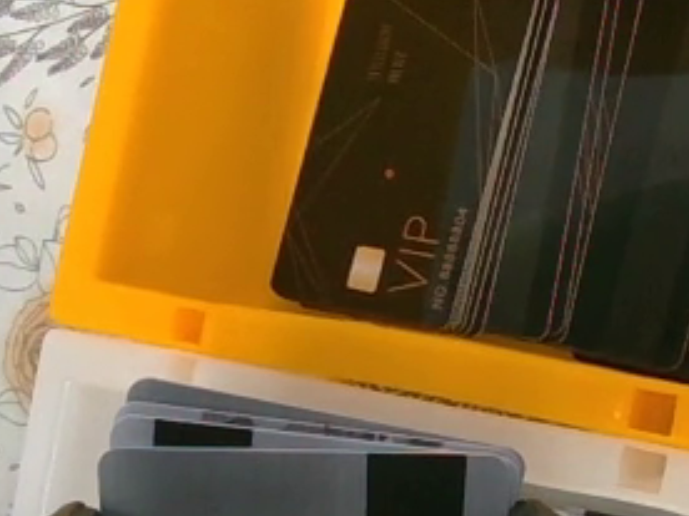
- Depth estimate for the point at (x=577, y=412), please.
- Roughly 178 millimetres
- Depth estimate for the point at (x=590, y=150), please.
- Roughly 256 millimetres
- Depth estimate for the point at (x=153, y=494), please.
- Roughly 136 millimetres
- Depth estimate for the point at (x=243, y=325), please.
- Roughly 205 millimetres
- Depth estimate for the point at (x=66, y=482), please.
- Roughly 217 millimetres
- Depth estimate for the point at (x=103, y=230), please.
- Roughly 222 millimetres
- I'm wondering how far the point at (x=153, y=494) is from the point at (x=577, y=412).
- Roughly 76 millimetres
